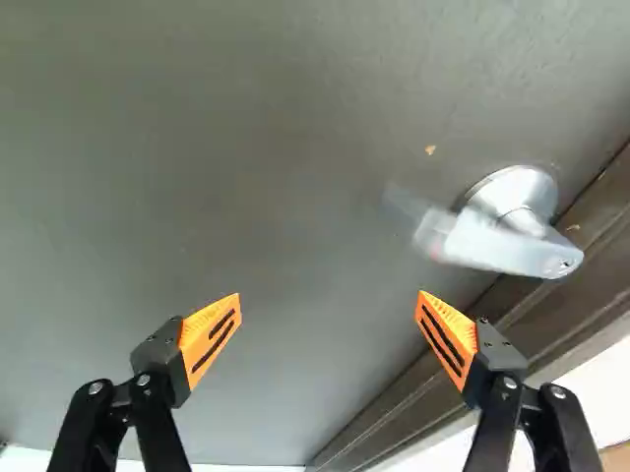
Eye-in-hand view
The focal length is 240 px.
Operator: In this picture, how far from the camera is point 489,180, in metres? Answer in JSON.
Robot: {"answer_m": 0.187}
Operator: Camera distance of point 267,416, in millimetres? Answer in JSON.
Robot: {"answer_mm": 478}
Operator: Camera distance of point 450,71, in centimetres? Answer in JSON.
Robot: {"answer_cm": 14.6}
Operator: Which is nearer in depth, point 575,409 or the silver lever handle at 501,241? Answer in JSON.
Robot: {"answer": "point 575,409"}
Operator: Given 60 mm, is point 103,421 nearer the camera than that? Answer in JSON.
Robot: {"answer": false}
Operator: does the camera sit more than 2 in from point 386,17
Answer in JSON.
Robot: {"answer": true}
